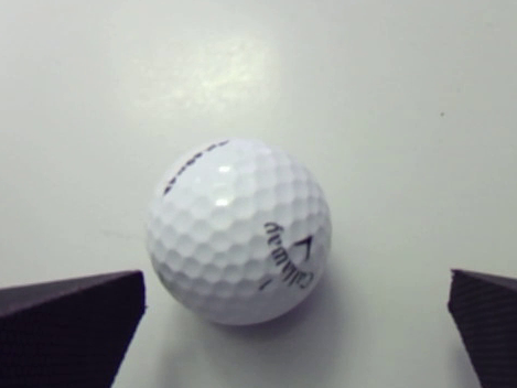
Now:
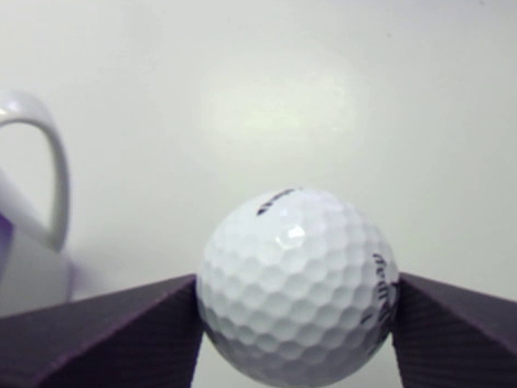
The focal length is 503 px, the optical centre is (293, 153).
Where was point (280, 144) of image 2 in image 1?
[112, 60]
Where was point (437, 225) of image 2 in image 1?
[289, 140]
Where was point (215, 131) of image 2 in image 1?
[46, 52]
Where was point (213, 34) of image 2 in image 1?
out of view
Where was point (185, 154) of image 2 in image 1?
[13, 80]
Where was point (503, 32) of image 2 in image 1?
out of view
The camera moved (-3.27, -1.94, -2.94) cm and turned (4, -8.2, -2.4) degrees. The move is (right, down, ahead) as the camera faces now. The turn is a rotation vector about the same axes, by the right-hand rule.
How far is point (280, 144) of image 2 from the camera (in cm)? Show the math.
Same point in image 1: (112, 60)
Lens distortion: too large to triangulate
Estimated depth ≈ 20.4 cm
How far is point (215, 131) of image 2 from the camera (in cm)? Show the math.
Same point in image 1: (46, 52)
Lens distortion: too large to triangulate
Estimated depth ≈ 21.1 cm
